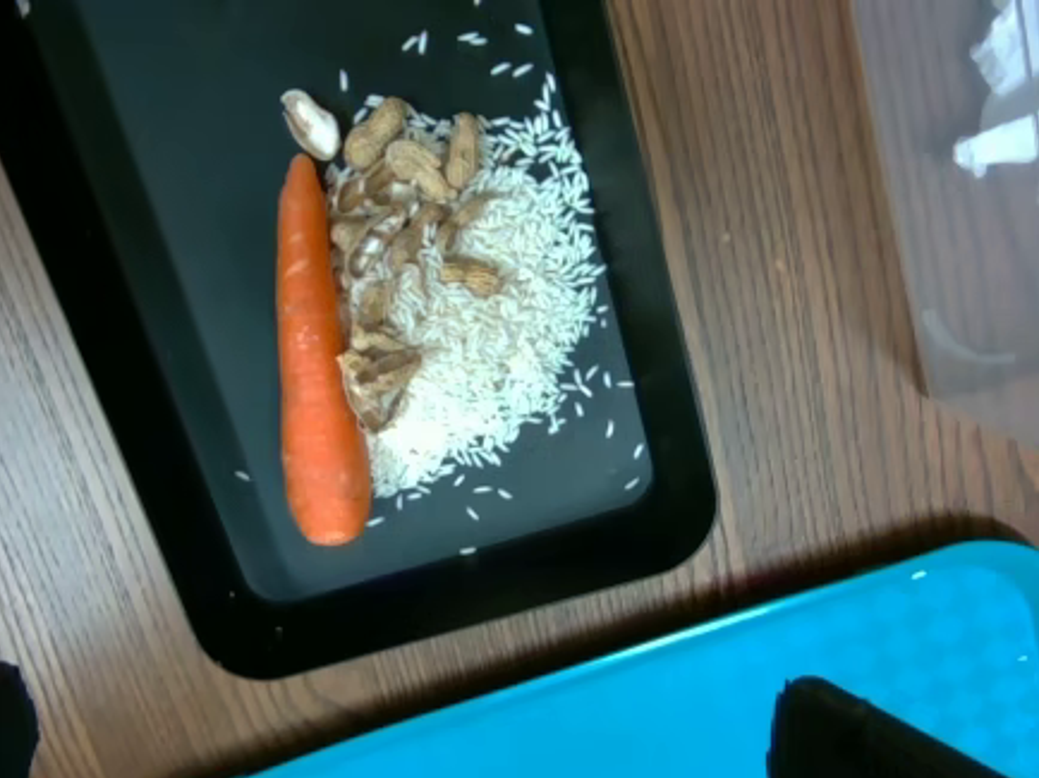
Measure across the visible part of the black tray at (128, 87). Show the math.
Physical size ~ 19.3 cm
Edge pixels: (82, 347), (645, 193)
Size in pixels = sqrt((645 - 82)**2 + (347 - 193)**2) = 584 px
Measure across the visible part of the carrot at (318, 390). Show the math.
Physical size ~ 13.4 cm
Edge pixels: (295, 157), (334, 545)
Size in pixels = sqrt((334 - 295)**2 + (545 - 157)**2) = 390 px
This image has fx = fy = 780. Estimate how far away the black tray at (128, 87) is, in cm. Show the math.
Distance = focal length * physical size / size in pixels = 780 * 19.3 / 584 = 25.8 cm
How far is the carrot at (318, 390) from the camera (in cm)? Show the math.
Distance = focal length * physical size / size in pixels = 780 * 13.4 / 390 = 26.8 cm
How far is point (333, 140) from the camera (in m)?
0.263
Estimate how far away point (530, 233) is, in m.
0.272
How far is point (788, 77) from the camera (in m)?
0.266
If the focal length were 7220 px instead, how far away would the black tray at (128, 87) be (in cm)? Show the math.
Distance = focal length * physical size / size in pixels = 7220 * 19.3 / 584 = 238.6 cm
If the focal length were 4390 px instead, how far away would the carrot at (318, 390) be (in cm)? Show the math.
Distance = focal length * physical size / size in pixels = 4390 * 13.4 / 390 = 150.8 cm
